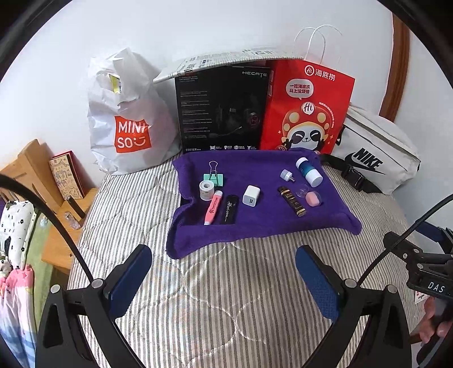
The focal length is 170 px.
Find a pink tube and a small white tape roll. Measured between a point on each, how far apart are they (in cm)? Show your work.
Pink tube: at (216, 199), depth ~ 33.3 cm
Small white tape roll: at (206, 185), depth ~ 33.9 cm
Gap across the image ~ 3.3 cm
Depth gap = 33.9 - 33.3 = 0.6 cm
Total distance = sqrt(gap across the image**2 + depth gap**2) = sqrt(3.3**2 + 0.6**2) = 3.4 cm
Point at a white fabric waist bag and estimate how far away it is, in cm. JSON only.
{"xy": [367, 134], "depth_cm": 33.9}
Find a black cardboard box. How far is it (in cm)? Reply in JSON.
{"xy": [222, 101], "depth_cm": 35.1}
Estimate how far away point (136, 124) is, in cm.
29.6
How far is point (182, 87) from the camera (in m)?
0.32
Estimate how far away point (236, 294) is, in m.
0.23
